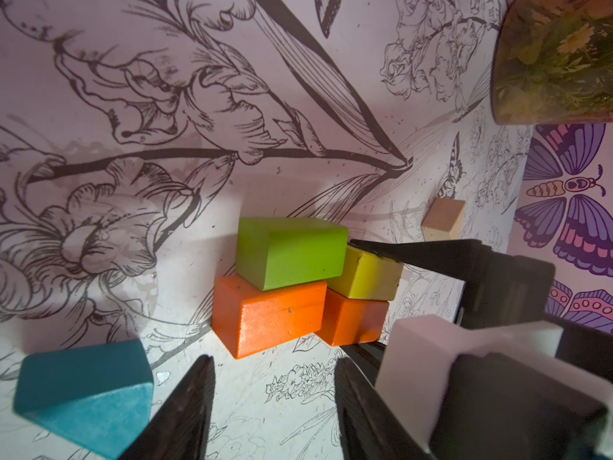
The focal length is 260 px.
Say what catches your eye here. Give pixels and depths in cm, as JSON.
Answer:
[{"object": "orange block", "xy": [271, 314], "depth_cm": 13.2}, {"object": "teal wedge", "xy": [84, 394], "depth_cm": 8.1}, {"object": "tan wedge", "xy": [443, 219], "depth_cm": 29.3}]

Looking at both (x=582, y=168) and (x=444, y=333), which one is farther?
(x=582, y=168)

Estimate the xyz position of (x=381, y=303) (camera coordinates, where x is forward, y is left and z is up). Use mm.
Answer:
(185, -50, -47)

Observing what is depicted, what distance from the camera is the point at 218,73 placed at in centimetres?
11.8

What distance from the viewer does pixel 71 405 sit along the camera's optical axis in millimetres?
78

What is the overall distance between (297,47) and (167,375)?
0.603 feet

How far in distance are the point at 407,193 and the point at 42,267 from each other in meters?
0.27

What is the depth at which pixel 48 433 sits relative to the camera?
3.89 inches

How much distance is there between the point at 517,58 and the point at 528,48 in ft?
0.04

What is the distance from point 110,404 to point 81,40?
12.4 cm

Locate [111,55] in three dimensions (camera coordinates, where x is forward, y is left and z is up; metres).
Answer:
(0.089, 0.074, 0.062)

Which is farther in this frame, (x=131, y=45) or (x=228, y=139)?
(x=228, y=139)

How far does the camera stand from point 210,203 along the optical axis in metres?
0.13

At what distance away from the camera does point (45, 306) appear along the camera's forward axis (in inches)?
3.53

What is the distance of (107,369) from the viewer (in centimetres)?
9.4

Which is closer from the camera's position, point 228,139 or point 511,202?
point 228,139

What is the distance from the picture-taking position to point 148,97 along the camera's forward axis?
10.0 cm

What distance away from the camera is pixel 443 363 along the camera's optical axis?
0.259 ft
